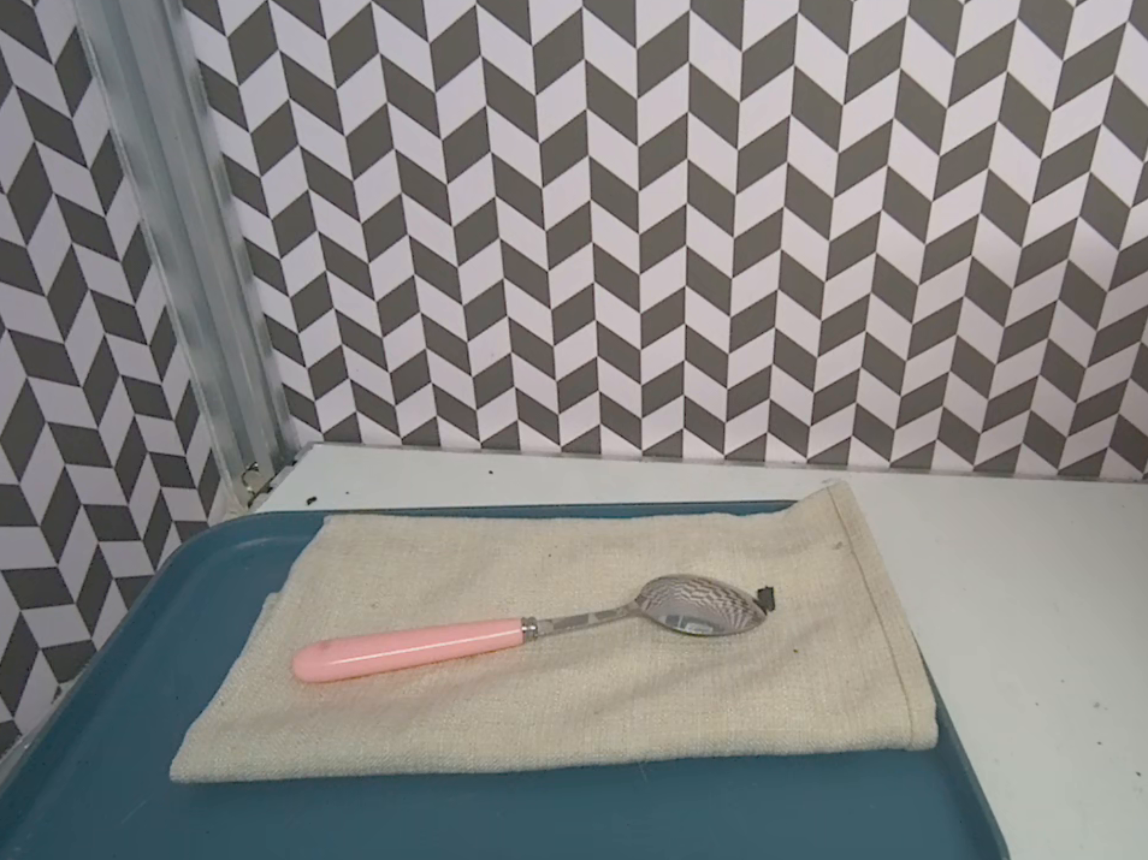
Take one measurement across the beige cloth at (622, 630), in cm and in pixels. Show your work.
Physical size ≈ 26.5 cm
Opposite edges: (243, 651), (904, 615)
Size in pixels = √((904 − 243)² + (651 − 615)²) = 662 px
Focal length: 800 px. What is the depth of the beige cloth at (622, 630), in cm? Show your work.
Distance from the camera = focal length × physical size / size in pixels = 800 × 26.5 / 662 = 32.0 cm
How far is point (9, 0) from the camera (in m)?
0.34
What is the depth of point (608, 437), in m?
0.51
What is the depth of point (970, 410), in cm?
49.3
